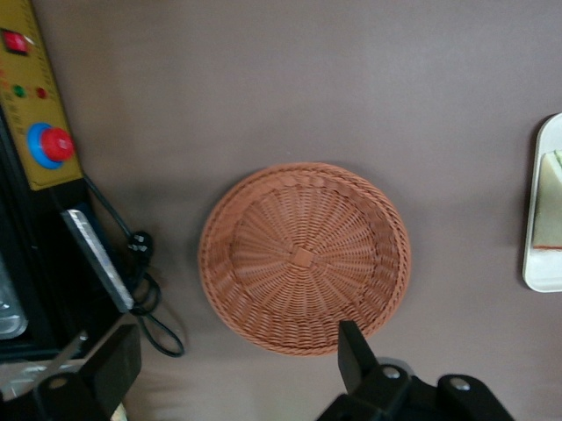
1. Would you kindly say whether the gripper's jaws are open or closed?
Open
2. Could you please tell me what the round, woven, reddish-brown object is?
A wicker basket
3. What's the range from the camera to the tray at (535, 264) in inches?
roughly 19.8 inches
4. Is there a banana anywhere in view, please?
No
